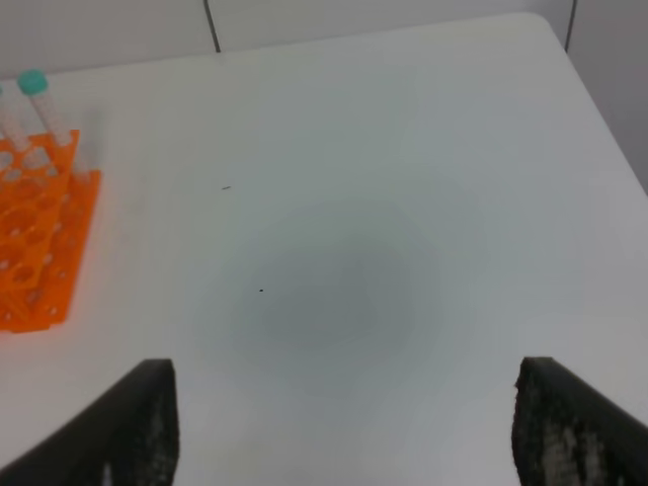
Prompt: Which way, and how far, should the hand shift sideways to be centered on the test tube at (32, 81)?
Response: 223 millimeters left

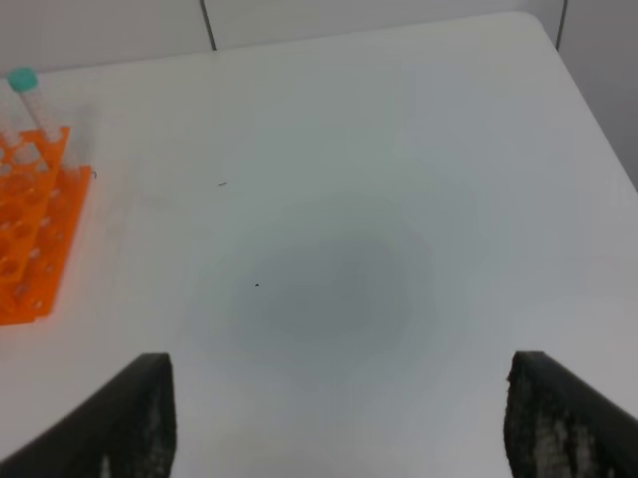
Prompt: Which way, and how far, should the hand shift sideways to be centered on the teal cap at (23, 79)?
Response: 229 millimeters left

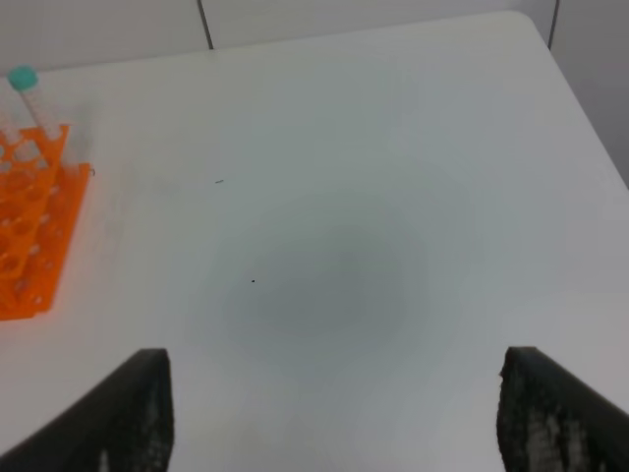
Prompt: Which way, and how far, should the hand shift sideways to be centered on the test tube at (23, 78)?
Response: 229 millimeters left

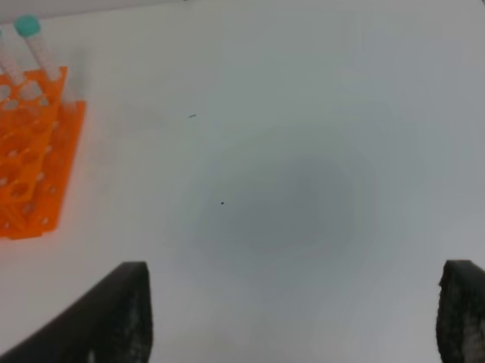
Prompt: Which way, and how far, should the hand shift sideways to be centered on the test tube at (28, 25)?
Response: 223 millimeters left

